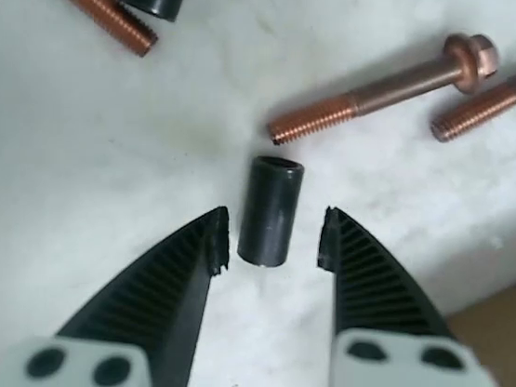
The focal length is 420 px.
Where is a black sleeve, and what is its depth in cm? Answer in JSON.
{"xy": [271, 185], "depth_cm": 13.9}
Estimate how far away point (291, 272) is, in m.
0.163
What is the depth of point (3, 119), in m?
0.134
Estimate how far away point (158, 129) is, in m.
0.142
